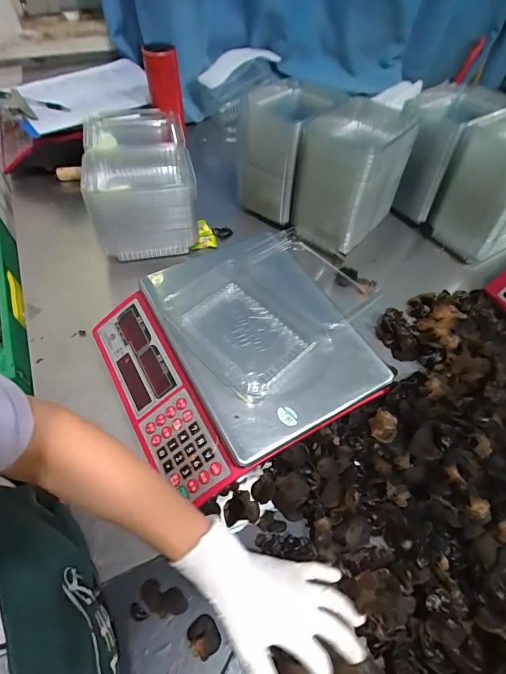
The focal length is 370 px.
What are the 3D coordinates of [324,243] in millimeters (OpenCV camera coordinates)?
(134, -175, 698)

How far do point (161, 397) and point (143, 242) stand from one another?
30.2cm

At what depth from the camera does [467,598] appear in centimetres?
40.1

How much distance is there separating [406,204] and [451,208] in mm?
85

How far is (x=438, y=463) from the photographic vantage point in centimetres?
45.3

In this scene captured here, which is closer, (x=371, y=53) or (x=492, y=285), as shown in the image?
(x=492, y=285)

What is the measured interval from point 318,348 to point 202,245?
0.35m

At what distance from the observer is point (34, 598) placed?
8.50 inches

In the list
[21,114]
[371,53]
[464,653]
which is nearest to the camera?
[464,653]

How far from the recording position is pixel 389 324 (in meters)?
0.60

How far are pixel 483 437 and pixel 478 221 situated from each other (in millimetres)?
405

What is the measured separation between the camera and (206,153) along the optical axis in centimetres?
98.7

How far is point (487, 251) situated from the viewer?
679mm

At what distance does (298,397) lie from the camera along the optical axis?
43.8 cm

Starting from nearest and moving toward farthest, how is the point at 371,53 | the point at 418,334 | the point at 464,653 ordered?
the point at 464,653 → the point at 418,334 → the point at 371,53

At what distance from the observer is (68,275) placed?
0.68 metres

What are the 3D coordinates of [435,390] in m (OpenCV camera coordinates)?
(0.247, 0.072, 0.505)

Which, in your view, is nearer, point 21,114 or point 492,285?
point 492,285

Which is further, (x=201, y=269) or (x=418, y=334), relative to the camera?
(x=418, y=334)

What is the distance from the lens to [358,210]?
2.061 ft

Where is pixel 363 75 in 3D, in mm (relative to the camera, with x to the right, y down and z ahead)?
(340, -803, 1144)

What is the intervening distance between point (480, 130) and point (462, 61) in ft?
3.31

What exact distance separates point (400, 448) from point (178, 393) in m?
0.29
